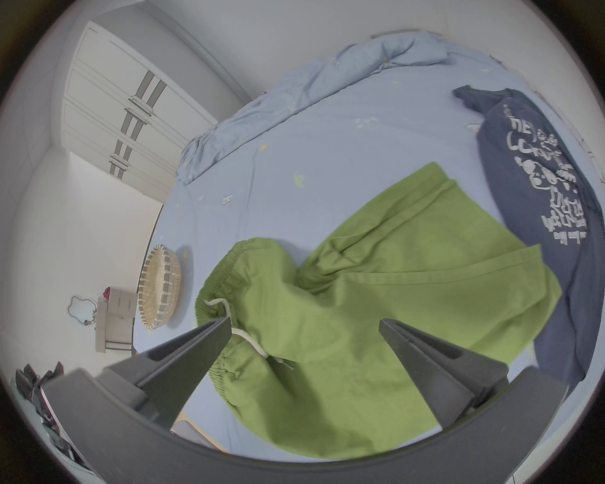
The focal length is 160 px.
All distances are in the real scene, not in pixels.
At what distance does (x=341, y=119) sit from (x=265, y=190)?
25.1cm

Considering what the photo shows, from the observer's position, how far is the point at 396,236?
0.622ft

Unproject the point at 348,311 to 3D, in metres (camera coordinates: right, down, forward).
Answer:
(0.046, 0.070, 0.155)

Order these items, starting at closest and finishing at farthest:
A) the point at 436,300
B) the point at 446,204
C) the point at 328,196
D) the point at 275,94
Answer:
1. the point at 436,300
2. the point at 446,204
3. the point at 328,196
4. the point at 275,94

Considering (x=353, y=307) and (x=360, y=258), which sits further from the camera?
(x=360, y=258)

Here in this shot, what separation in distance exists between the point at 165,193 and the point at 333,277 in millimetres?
2302

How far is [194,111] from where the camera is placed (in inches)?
31.73

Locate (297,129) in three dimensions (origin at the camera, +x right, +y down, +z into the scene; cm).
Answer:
(-1.4, -31.7, 40.4)

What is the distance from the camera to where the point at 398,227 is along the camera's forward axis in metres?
0.192

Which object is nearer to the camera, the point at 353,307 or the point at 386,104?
the point at 353,307

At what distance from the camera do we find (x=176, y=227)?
1.999ft

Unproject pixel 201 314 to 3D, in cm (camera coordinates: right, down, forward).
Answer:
(-15.6, 11.1, 21.5)

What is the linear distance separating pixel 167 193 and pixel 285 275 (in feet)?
7.341

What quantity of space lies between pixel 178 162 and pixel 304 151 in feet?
5.086

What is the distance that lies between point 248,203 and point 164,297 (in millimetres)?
329

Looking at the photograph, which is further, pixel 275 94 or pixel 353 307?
pixel 275 94

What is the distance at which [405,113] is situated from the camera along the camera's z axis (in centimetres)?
25.1

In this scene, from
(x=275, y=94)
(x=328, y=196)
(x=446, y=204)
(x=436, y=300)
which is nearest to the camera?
(x=436, y=300)

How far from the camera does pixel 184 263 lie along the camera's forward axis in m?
0.452

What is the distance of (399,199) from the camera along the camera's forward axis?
0.203 m

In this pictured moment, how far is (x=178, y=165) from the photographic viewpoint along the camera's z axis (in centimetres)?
124.3

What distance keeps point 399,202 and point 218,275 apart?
0.314m

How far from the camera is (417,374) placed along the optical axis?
0.163 ft
